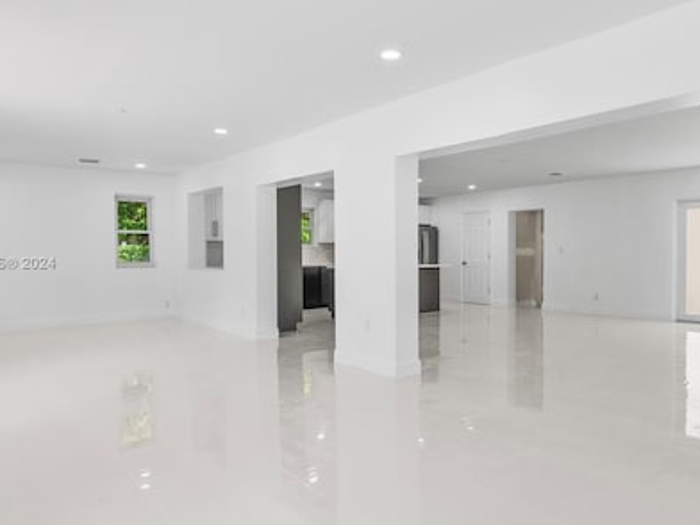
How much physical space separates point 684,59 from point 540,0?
0.88 meters

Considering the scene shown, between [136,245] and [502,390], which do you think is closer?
[502,390]

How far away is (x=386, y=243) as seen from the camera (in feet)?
16.7

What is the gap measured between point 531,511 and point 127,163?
8.06 meters

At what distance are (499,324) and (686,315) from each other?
3.14 m

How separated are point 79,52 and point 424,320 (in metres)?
6.35

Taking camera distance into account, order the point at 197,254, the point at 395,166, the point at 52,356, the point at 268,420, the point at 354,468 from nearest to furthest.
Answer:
1. the point at 354,468
2. the point at 268,420
3. the point at 395,166
4. the point at 52,356
5. the point at 197,254

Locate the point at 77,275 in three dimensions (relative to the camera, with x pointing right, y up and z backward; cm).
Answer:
(-435, -22, -915)

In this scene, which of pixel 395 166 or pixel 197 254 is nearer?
pixel 395 166

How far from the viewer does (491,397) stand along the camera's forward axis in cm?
431

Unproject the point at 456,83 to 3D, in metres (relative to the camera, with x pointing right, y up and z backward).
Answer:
(0.87, 1.46, -4.32)

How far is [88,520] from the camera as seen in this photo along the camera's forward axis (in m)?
2.50

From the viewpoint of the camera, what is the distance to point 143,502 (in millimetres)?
2651

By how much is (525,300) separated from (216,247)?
6684mm

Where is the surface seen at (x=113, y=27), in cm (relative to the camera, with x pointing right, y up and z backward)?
(-144, 144, -347)

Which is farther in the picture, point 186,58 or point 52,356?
point 52,356

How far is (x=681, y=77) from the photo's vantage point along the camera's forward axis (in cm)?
287

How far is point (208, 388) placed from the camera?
4828mm

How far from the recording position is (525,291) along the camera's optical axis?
465 inches

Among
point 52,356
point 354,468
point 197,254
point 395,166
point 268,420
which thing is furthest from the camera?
point 197,254

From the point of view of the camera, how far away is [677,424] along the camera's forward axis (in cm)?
348

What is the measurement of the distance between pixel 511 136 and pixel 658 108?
1.09 meters

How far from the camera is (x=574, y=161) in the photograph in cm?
773
